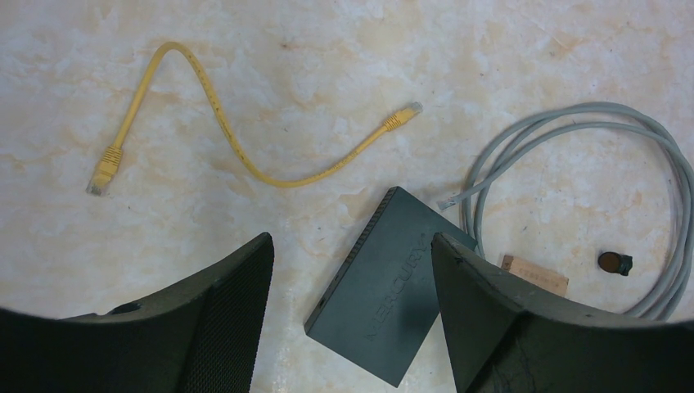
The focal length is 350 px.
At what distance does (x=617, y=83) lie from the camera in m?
0.433

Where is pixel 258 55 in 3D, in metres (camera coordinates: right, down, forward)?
(-0.091, -0.136, 0.338)

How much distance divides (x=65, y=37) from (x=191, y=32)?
0.334ft

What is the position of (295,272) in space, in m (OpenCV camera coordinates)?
(-0.054, 0.071, 0.333)

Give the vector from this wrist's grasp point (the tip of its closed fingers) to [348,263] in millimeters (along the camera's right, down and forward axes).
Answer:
(-4, 42, 175)

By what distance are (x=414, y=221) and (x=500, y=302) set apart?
256 millimetres

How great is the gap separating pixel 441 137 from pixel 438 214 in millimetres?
88

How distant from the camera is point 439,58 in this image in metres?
0.381

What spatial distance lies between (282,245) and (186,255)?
3.34 inches

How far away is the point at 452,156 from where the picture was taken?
377 millimetres

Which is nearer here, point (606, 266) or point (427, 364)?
point (427, 364)

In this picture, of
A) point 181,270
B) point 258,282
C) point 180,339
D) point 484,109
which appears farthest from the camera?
point 484,109

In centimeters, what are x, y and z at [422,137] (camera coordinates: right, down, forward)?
(7.3, -6.2, 37.0)

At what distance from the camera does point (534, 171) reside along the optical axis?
398mm

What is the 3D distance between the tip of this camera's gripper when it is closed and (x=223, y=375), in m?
0.072

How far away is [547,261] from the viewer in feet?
1.295

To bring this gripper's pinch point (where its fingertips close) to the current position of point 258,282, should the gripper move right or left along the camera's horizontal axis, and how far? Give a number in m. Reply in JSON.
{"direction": "left", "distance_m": 0.033}

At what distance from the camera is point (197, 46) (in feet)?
1.071

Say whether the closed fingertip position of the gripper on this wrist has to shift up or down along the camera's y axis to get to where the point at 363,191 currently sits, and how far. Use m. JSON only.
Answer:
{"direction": "up", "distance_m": 0.024}

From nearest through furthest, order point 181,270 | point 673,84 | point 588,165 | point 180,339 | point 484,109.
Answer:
point 180,339, point 181,270, point 484,109, point 588,165, point 673,84

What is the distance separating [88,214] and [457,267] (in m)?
0.318

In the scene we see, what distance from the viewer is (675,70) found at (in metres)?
0.455

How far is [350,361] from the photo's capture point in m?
0.315

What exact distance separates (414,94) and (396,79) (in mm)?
24

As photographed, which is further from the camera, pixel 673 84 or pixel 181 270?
pixel 673 84

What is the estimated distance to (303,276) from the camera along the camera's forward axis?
335 mm

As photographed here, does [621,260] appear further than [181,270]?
Yes
